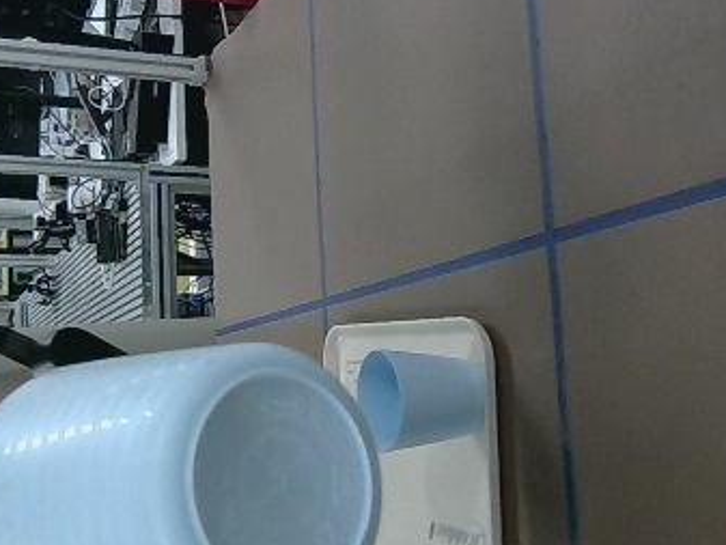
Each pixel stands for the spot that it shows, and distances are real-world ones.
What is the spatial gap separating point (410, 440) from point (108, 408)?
0.463m

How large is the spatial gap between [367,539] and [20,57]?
1.203 m

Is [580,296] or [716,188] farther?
[580,296]

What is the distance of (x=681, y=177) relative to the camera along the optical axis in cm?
57.6

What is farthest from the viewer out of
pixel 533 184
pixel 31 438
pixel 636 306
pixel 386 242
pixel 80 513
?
pixel 386 242

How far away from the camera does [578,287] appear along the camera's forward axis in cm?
66.0

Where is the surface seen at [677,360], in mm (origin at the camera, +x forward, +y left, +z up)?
(578, -179, -50)

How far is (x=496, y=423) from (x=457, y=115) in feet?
0.808

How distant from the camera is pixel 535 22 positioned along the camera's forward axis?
709mm

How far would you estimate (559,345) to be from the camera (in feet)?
2.228

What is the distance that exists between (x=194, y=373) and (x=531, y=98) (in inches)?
19.76

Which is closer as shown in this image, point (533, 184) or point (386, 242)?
point (533, 184)

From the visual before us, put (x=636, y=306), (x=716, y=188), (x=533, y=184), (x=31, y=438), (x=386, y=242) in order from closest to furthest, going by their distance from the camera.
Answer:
(x=31, y=438) → (x=716, y=188) → (x=636, y=306) → (x=533, y=184) → (x=386, y=242)

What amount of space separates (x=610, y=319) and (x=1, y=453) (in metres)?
0.434

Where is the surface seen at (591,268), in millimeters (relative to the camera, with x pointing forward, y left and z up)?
(649, -147, 3)

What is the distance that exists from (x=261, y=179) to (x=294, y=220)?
12.6cm

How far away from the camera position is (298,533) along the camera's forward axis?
265mm

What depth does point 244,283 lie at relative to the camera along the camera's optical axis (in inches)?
50.93

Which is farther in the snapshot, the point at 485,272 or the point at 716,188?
the point at 485,272

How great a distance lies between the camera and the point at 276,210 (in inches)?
46.65

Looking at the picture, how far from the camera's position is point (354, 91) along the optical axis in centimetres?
98.7

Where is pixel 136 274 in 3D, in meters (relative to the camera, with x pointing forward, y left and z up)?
(2.022, 0.464, -0.004)

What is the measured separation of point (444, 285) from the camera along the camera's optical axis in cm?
81.9
